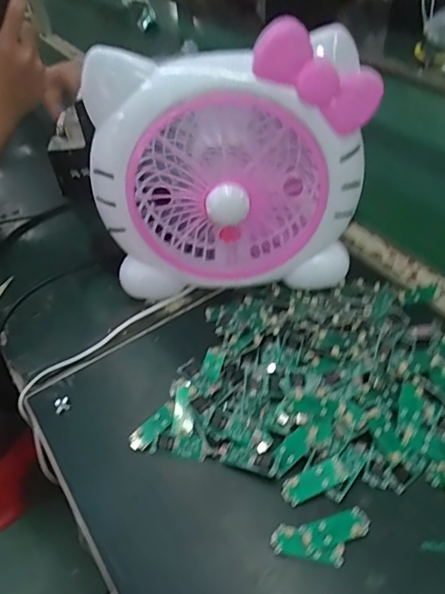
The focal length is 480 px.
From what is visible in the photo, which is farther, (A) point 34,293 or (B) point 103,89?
(A) point 34,293

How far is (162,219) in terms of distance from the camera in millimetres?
521

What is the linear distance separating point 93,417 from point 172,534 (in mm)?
131

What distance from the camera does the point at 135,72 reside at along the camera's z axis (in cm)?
42.8

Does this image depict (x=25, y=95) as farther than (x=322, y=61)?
Yes

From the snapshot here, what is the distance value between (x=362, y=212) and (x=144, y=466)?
0.926 metres

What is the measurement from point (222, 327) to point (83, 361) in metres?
0.149

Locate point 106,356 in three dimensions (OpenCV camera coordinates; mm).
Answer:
(-123, 62, 503)

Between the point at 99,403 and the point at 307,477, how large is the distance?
20.5 centimetres

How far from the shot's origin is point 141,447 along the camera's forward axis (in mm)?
421

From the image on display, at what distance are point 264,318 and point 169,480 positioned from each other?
170 millimetres

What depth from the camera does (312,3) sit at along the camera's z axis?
3.505 feet

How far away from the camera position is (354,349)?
1.448 ft

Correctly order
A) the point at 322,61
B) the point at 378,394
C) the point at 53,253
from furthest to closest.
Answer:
the point at 53,253 > the point at 378,394 > the point at 322,61

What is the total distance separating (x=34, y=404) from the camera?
1.532 feet

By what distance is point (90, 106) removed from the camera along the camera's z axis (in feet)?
1.414

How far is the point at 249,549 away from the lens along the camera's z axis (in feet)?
1.168

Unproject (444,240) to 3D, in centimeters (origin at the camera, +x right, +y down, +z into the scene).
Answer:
(50.6, -13.0, 108.9)

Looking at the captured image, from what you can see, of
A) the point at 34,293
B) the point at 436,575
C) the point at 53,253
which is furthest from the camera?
the point at 53,253

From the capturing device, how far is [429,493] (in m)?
0.375

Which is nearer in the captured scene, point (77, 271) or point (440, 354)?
point (440, 354)

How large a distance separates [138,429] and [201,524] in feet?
0.328

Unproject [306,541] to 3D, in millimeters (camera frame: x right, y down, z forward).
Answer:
(62, 180, 351)
